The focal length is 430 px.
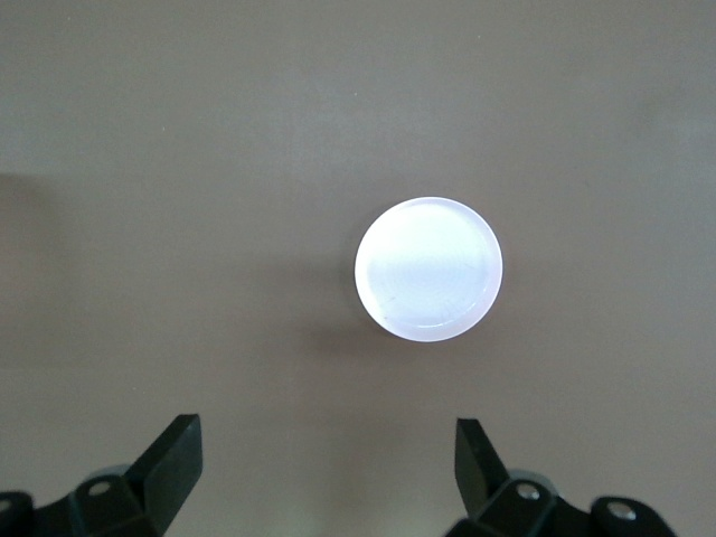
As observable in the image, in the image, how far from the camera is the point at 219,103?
528mm

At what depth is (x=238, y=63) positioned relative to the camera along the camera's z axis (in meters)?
0.52

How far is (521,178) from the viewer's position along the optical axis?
0.54 meters

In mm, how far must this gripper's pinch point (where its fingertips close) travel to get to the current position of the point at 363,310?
411

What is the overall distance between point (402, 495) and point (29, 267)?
597 millimetres

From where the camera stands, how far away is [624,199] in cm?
54.7

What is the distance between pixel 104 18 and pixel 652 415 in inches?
34.50

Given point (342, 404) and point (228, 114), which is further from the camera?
point (342, 404)

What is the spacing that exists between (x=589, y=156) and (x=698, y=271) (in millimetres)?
215

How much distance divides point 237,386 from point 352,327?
0.18 metres

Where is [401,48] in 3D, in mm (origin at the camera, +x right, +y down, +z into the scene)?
(48, -266, 516)

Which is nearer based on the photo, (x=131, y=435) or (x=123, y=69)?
(x=123, y=69)

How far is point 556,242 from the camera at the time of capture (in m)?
0.56

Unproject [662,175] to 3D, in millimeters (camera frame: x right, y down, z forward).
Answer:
(381, -120, 541)

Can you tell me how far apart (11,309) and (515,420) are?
701 millimetres

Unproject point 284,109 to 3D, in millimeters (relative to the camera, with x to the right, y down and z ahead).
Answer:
(-93, -198, 529)

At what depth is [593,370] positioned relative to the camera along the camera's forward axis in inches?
23.12

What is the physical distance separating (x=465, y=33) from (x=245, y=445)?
0.61 metres

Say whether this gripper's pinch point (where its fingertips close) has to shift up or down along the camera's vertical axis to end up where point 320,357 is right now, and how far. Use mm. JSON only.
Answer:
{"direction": "down", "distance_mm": 58}

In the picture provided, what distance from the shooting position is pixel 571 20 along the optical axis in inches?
20.05

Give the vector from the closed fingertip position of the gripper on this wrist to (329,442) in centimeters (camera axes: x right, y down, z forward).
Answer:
(-3.3, 18.2, 44.3)

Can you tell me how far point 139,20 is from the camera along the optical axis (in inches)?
20.12

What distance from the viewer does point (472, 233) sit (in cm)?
55.0

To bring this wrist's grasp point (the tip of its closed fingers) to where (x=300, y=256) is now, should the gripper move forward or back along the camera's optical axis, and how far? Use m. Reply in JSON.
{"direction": "forward", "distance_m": 0.398}

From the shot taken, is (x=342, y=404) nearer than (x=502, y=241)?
No
